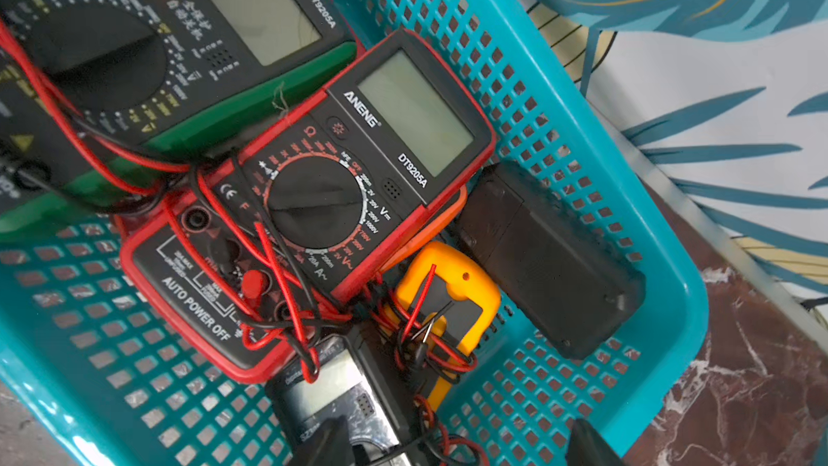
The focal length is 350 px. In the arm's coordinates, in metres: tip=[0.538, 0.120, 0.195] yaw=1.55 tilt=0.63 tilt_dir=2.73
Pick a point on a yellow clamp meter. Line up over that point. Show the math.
Yellow clamp meter: at (448, 298)
Spot straight below the gripper: (403, 352)
Error right in the picture ≈ 0.029 m
Error up in the picture ≈ 0.030 m
Picture right, in the arm's axes = (cos(yaw), sin(yaw)) = (cos(1.55), sin(1.55)) = (0.021, 1.000)
Picture up, in the arm's axes = (-sin(yaw), cos(yaw)) = (-1.000, 0.021)
Move = error right × picture right + error up × picture up = 0.029 × (0.021, 1.000) + 0.030 × (-1.000, 0.021) = (-0.029, 0.030) m
New position = tip + move = (0.538, 0.120) + (-0.029, 0.030) = (0.509, 0.150) m
Length of the move = √((-0.029)² + 0.030²) = 0.042 m
Lined up to begin with (within 0.02 m)? 0.042 ≥ 0.02, so no
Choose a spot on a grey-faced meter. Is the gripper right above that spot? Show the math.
Grey-faced meter: at (337, 388)
Spot straight below the gripper: (403, 352)
Error right in the picture ≈ -0.037 m
Error up in the picture ≈ -0.015 m
Picture right, in the arm's axes = (cos(yaw), sin(yaw)) = (cos(1.55), sin(1.55)) = (0.021, 1.000)
Picture up, in the arm's axes = (-sin(yaw), cos(yaw)) = (-1.000, 0.021)
Move = error right × picture right + error up × picture up = -0.037 × (0.021, 1.000) + (-0.015) × (-1.000, 0.021) = (0.014, -0.037) m
New position = tip + move = (0.538, 0.120) + (0.014, -0.037) = (0.552, 0.083) m
Length of the move = √(0.014² + (-0.037)²) = 0.040 m
Lined up (within 0.02 m)? 0.040 ≥ 0.02, so no
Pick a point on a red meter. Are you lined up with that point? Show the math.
Red meter: at (331, 192)
Spot straight below the gripper: (403, 352)
Error right in the picture ≈ -0.043 m
Error up in the picture ≈ 0.080 m
Picture right, in the arm's axes = (cos(yaw), sin(yaw)) = (cos(1.55), sin(1.55)) = (0.021, 1.000)
Picture up, in the arm's axes = (-sin(yaw), cos(yaw)) = (-1.000, 0.021)
Move = error right × picture right + error up × picture up = -0.043 × (0.021, 1.000) + 0.080 × (-1.000, 0.021) = (-0.081, -0.041) m
New position = tip + move = (0.538, 0.120) + (-0.081, -0.041) = (0.457, 0.079) m
Length of the move = √((-0.081)² + (-0.041)²) = 0.091 m
Lined up (within 0.02 m)? 0.091 ≥ 0.02, so no
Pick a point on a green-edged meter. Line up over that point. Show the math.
Green-edged meter: at (182, 41)
Spot straight below the gripper: (403, 352)
Error right in the picture ≈ -0.108 m
Error up in the picture ≈ 0.138 m
Picture right, in the arm's axes = (cos(yaw), sin(yaw)) = (cos(1.55), sin(1.55)) = (0.021, 1.000)
Picture up, in the arm's axes = (-sin(yaw), cos(yaw)) = (-1.000, 0.021)
Move = error right × picture right + error up × picture up = -0.108 × (0.021, 1.000) + 0.138 × (-1.000, 0.021) = (-0.140, -0.105) m
New position = tip + move = (0.538, 0.120) + (-0.140, -0.105) = (0.398, 0.015) m
Length of the move = √((-0.140)² + (-0.105)²) = 0.175 m
Lined up to begin with (within 0.02 m)? 0.175 ≥ 0.02, so no
